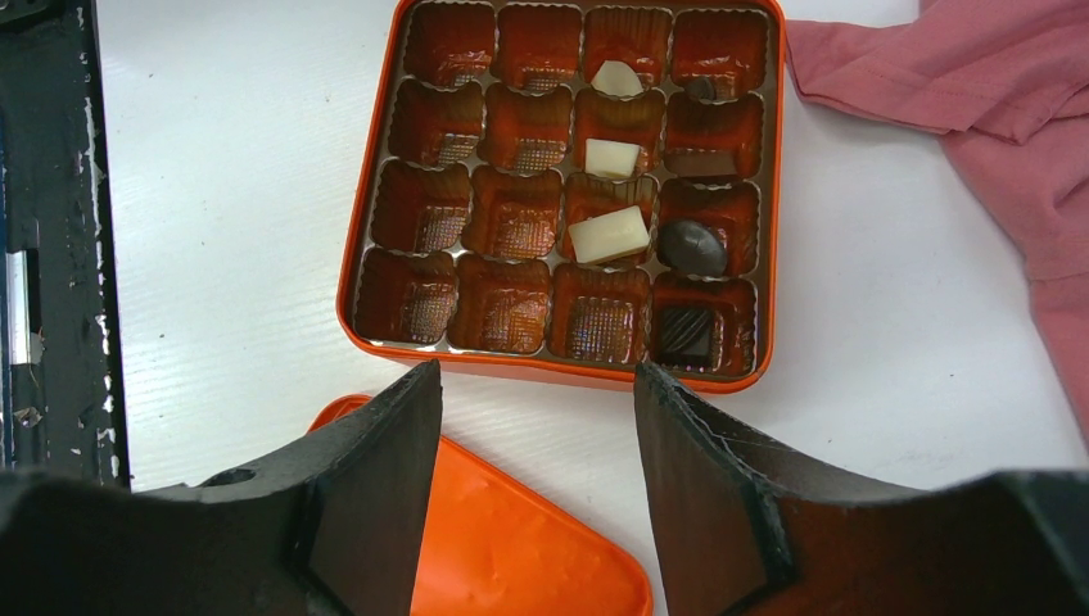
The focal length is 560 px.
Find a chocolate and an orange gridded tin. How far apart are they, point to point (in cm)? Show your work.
Chocolate: pixel (690, 247), depth ≈ 26.4 cm
Orange gridded tin: pixel (466, 288), depth ≈ 26.2 cm
Difference across the image ≈ 10.8 cm
Depth difference = 26.4 − 26.2 = 0.2 cm
Straight-line distance = √(difference across the image² + depth difference²) = √(10.8² + 0.2²) = 10.8 cm
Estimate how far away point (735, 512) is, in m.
0.073
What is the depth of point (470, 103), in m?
0.280
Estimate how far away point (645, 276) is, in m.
0.251
